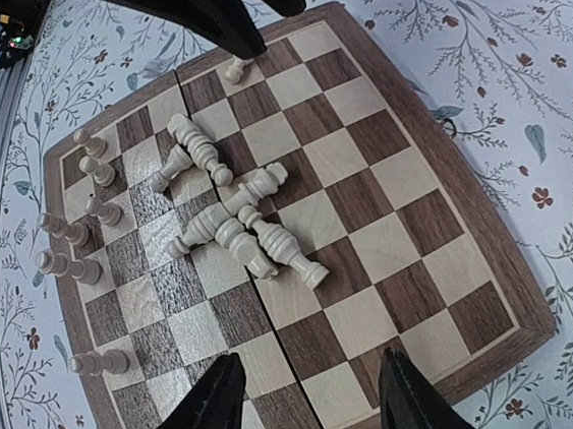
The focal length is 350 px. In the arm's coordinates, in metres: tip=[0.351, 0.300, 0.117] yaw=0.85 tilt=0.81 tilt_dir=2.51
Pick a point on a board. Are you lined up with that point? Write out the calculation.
Board: at (381, 201)
Spot straight below the gripper: (325, 347)
Offset right in the image ≈ 0.035 m
Offset up in the image ≈ 0.079 m
Image right, in the arm's axes = (cos(yaw), sin(yaw)) = (cos(0.85), sin(0.85)) = (0.660, 0.751)
Image up, in the arm's axes = (-sin(yaw), cos(yaw)) = (-0.751, 0.660)
Move = offset right · image right + offset up · image up = 0.035 · (0.660, 0.751) + 0.079 · (-0.751, 0.660) = (-0.036, 0.078) m
Target = tip + move = (0.351, 0.300) + (-0.036, 0.078) = (0.315, 0.378) m
Distance to move = √((-0.036)² + 0.078²) = 0.086 m
Lined up (within 0.02 m)? 0.086 ≥ 0.02, so no
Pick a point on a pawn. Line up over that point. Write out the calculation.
Pawn: at (103, 173)
Spot straight below the gripper: (325, 347)
Offset right in the image ≈ -0.148 m
Offset up in the image ≈ 0.108 m
Image right, in the arm's axes = (cos(yaw), sin(yaw)) = (cos(0.85), sin(0.85)) = (0.660, 0.751)
Image up, in the arm's axes = (-sin(yaw), cos(yaw)) = (-0.751, 0.660)
Move = offset right · image right + offset up · image up = -0.148 · (0.660, 0.751) + 0.108 · (-0.751, 0.660) = (-0.179, -0.040) m
Target = tip + move = (0.351, 0.300) + (-0.179, -0.040) = (0.172, 0.260) m
Distance to move = √((-0.179)² + (-0.040)²) = 0.183 m
Lined up before moving (within 0.02 m)? 0.183 ≥ 0.02, so no
